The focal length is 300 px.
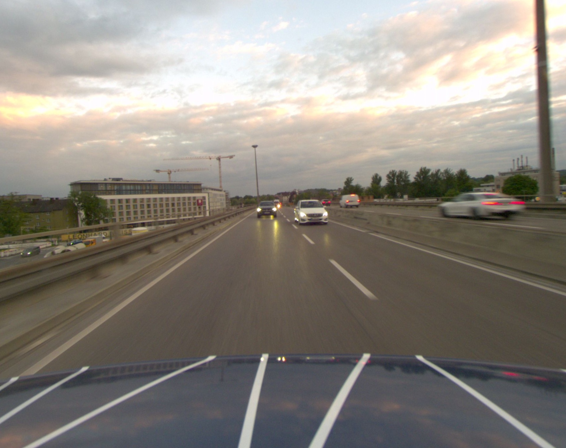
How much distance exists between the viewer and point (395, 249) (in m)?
9.72

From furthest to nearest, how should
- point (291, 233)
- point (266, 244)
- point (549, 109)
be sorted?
point (549, 109)
point (291, 233)
point (266, 244)

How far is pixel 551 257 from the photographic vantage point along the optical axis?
6257 millimetres

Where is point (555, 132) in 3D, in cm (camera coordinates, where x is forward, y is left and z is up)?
(1921, -1672, 564)

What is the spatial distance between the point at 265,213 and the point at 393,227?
15.5 meters

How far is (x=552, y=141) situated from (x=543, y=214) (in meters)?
12.3

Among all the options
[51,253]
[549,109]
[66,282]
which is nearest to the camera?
[66,282]

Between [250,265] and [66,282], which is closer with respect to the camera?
[66,282]

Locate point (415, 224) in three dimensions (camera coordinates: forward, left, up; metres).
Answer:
(11.74, -4.97, 0.00)

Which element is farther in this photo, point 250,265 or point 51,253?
point 51,253

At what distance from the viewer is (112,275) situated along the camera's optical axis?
6.29 metres

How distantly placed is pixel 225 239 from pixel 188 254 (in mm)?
3651

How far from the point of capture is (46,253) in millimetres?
66248

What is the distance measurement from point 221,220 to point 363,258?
13.8 m

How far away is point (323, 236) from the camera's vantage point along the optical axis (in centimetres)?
1338

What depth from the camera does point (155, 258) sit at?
8.07m

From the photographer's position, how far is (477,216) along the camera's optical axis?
53.0ft

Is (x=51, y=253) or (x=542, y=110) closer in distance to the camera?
(x=542, y=110)

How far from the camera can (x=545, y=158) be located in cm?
2240

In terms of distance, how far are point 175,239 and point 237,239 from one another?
3.13 meters

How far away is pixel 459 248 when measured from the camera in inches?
348

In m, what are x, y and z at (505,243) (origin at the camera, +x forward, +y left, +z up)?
(7.44, -5.19, -0.44)

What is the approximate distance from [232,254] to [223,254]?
30 centimetres
